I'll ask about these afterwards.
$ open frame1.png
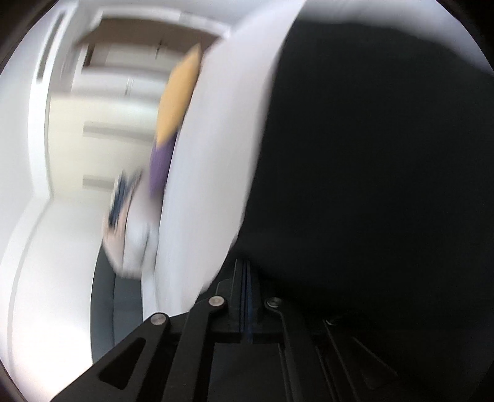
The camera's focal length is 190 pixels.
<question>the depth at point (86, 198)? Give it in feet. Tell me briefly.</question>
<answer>7.5 feet or so.</answer>
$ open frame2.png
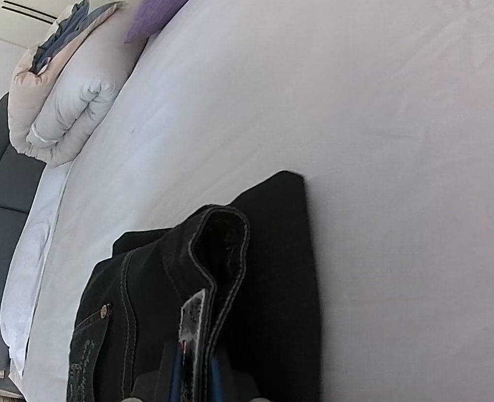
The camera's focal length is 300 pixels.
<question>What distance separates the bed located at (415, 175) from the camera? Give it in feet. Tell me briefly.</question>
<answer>That's 0.4 feet.</answer>
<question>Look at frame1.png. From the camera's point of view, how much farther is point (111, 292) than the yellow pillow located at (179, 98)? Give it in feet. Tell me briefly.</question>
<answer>Close to 2.2 feet.</answer>
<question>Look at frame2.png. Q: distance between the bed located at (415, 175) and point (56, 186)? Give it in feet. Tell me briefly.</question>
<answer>4.7 feet or so.</answer>
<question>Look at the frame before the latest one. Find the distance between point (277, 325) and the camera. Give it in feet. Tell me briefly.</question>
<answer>It's 0.2 feet away.</answer>
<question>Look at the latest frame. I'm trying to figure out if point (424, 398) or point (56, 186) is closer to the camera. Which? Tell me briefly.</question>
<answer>Point (424, 398) is nearer.</answer>
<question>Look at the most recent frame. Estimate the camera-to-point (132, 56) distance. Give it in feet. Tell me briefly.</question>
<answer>The depth is 3.2 feet.</answer>
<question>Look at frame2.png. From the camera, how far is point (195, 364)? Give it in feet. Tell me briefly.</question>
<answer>It's about 0.3 feet away.</answer>
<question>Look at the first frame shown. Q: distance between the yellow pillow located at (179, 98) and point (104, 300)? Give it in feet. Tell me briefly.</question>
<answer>About 5.9 feet.</answer>
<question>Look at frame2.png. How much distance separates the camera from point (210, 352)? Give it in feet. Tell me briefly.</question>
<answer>Looks like 0.3 feet.</answer>
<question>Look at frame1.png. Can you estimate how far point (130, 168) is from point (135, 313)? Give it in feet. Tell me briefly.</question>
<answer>Looks like 6.3 feet.</answer>
